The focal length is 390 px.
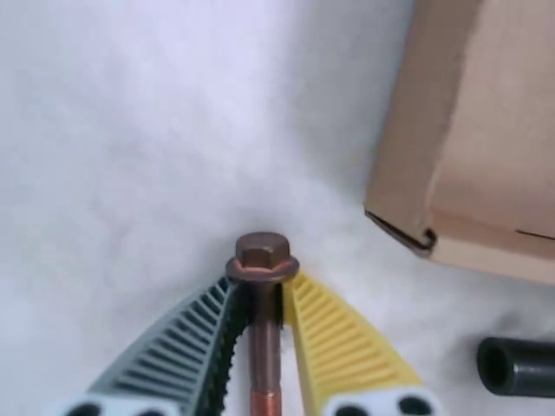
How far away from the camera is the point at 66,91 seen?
12.0 cm

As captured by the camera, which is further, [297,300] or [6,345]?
[6,345]

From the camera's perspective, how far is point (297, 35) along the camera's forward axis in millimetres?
123

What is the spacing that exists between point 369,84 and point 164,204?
0.08 metres

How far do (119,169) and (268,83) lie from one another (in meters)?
0.05

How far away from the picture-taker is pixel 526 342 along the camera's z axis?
133 mm

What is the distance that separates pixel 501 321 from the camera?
14.1 centimetres

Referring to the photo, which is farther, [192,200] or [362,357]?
[192,200]

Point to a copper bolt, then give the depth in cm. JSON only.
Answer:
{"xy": [264, 255], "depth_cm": 10.8}

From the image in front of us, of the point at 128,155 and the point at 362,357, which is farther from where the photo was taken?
the point at 128,155

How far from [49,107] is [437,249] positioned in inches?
4.64

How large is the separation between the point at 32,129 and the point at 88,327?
65 mm

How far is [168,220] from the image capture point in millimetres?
127

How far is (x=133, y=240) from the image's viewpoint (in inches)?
5.00

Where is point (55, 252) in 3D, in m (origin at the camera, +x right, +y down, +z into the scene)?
(-0.071, 0.014, 0.126)

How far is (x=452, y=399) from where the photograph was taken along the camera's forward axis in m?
0.14

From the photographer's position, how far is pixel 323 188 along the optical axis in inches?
5.11

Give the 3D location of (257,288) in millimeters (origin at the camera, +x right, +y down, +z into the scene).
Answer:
(-6, 22, 110)
